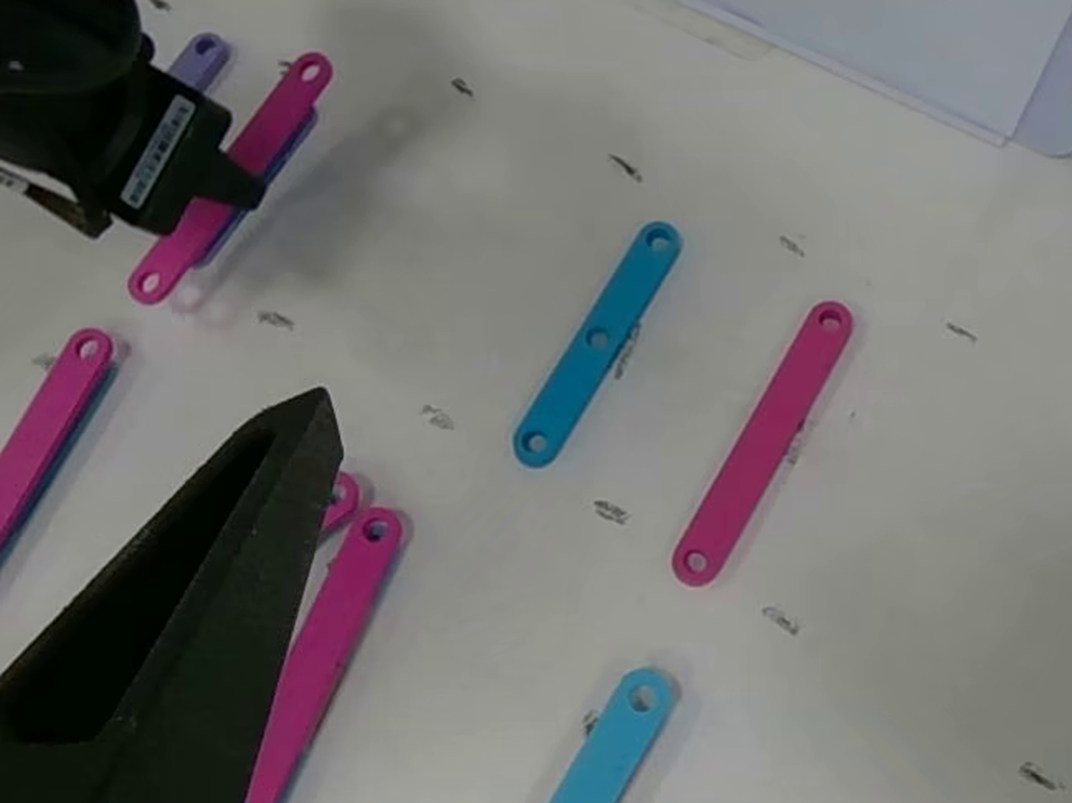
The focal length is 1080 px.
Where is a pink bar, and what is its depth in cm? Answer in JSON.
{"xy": [722, 516], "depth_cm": 40.8}
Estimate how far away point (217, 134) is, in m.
0.387
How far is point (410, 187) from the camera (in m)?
0.477
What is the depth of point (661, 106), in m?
0.482
